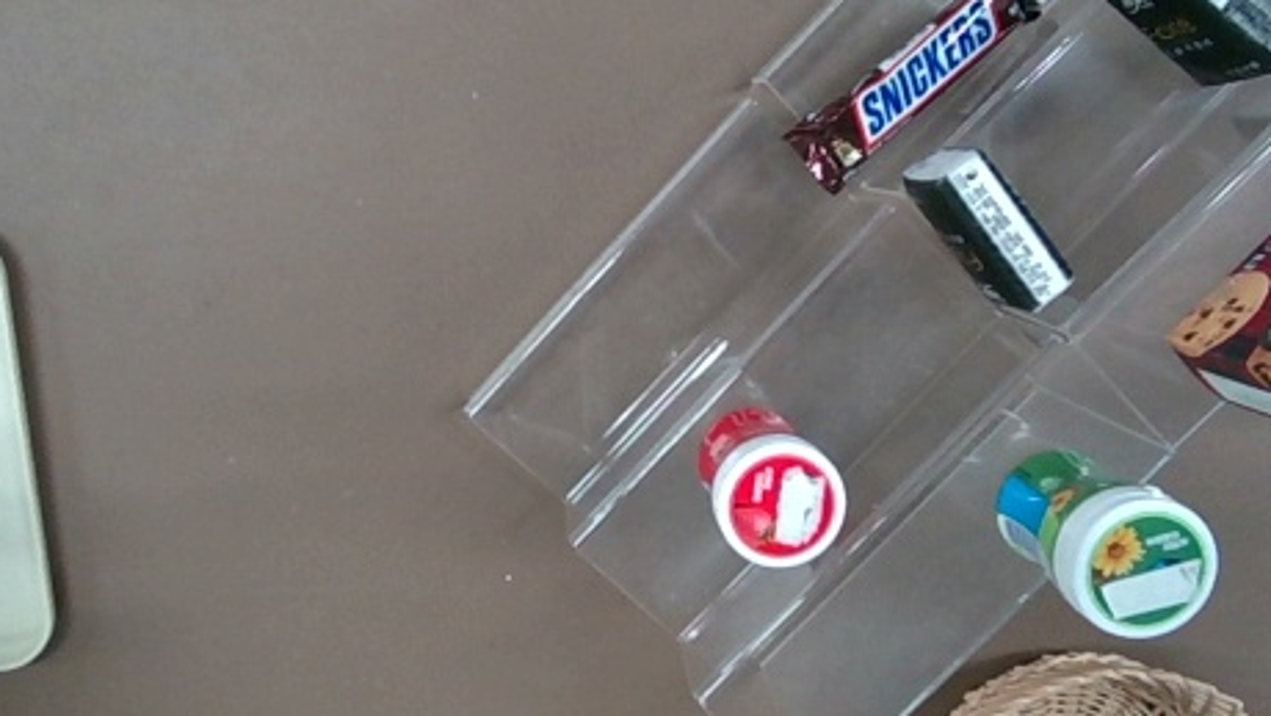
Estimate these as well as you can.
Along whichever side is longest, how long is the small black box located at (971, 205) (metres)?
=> 0.076 metres
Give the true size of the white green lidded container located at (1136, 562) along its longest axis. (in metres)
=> 0.089 metres
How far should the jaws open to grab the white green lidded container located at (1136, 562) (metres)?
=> 0.047 metres
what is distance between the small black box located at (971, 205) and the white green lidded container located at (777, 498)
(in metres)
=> 0.145 metres
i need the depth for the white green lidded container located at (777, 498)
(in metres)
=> 0.401 metres
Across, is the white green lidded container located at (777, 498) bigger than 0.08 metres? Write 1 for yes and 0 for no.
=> 0
